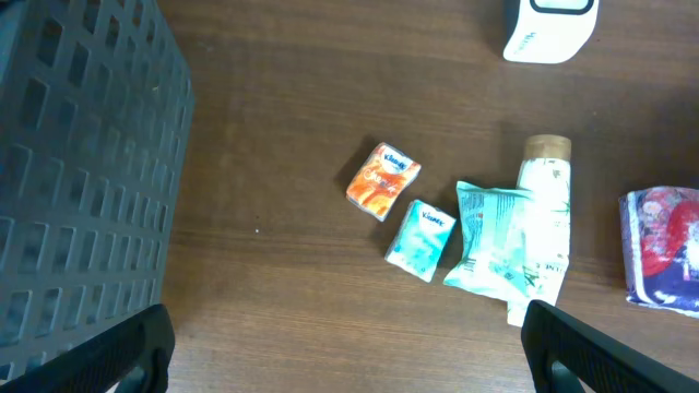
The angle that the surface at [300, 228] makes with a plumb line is 90°.
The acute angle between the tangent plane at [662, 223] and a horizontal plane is 12°.
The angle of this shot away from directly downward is 12°.
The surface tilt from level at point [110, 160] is 83°.
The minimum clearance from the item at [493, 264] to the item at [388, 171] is 0.05m.
